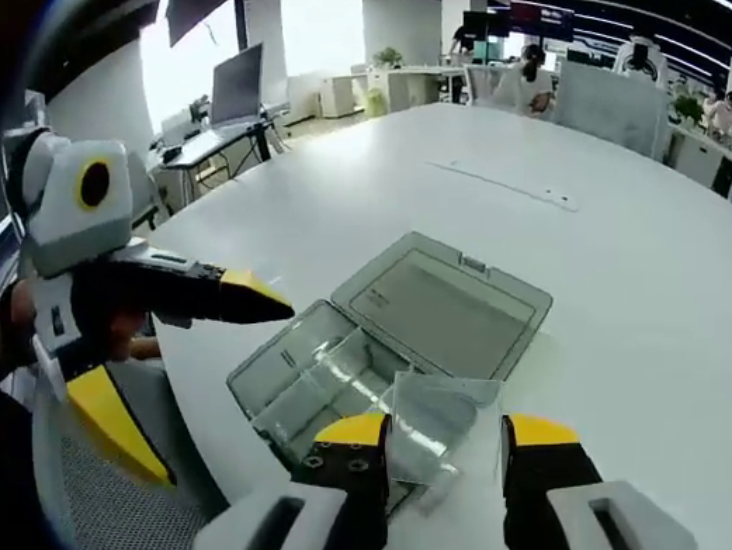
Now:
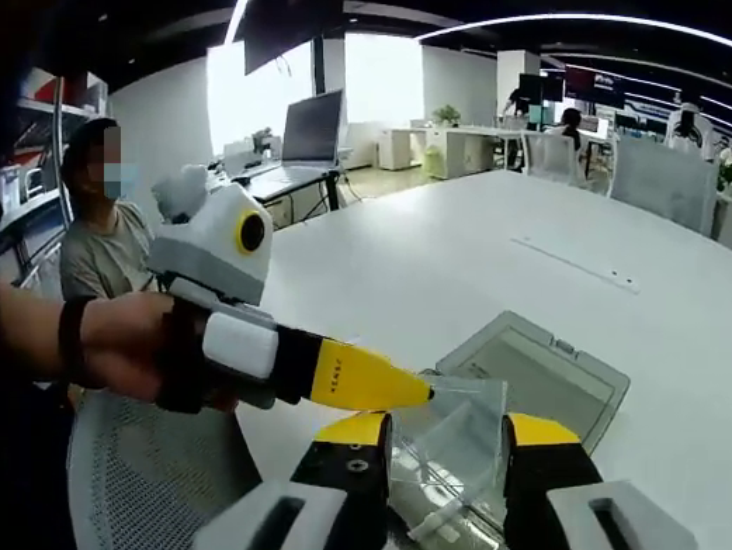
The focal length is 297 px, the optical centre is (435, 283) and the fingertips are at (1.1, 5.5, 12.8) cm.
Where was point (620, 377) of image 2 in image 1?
[541, 296]
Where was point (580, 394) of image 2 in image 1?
[499, 317]
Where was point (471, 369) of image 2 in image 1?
[370, 296]
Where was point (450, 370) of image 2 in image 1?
[347, 300]
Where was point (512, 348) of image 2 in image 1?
[423, 271]
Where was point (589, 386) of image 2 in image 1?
[509, 307]
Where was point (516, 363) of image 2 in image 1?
[424, 287]
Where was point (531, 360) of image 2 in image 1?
[445, 284]
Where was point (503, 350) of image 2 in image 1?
[410, 274]
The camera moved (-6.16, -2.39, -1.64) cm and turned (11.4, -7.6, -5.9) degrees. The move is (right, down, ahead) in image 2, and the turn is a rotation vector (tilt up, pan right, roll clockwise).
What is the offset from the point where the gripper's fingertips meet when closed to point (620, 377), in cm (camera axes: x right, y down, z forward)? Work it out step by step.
Same point in image 1: (541, 296)
Lens distortion: too large to triangulate
Depth ≈ 24.0 cm
Right of the camera ≈ 18.2 cm
Down from the camera ≈ 9.3 cm
From the fingertips = (right, down, depth) - fingertips = (18.2, 9.3, 24.0) - (1.1, 5.5, 12.8) = (17.1, 3.8, 11.2) cm
Between the fingers? no
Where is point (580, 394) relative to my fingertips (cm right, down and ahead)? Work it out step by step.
Same point in image 1: (499, 317)
Lens distortion: too large to triangulate
Depth ≈ 24.4 cm
Right of the camera ≈ 13.9 cm
Down from the camera ≈ 10.6 cm
From the fingertips = (right, down, depth) - fingertips = (13.9, 10.6, 24.4) - (1.1, 5.5, 12.8) = (12.8, 5.1, 11.6) cm
Between the fingers? no
